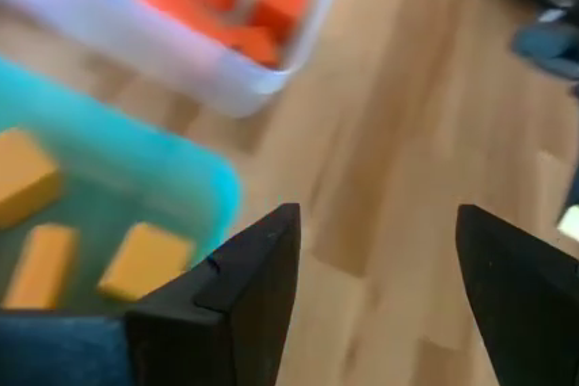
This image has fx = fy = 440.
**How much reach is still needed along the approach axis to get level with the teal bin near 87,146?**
0.110 metres.

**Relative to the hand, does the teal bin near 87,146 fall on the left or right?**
Left.

